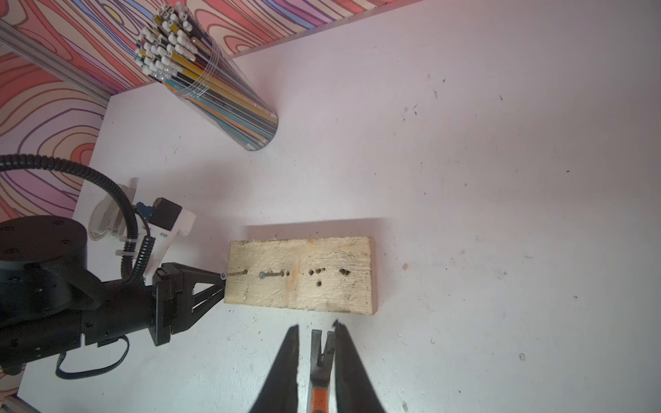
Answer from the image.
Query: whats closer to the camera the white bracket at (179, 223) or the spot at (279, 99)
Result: It's the white bracket at (179, 223).
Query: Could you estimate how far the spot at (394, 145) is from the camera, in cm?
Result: It's roughly 32.3 centimetres from the lens.
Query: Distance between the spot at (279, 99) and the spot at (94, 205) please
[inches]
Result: approx 20.9 inches
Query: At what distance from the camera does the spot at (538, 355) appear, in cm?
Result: I'd say 22.0 centimetres.
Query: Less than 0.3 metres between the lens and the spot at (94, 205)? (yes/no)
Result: No
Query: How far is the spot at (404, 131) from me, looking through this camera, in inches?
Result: Looks like 12.7 inches.
